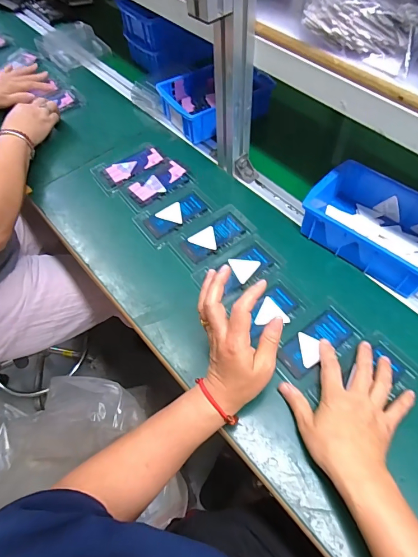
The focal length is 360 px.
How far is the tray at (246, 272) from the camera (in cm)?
53.1
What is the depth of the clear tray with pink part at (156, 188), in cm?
62.8
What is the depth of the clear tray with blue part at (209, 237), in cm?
56.6
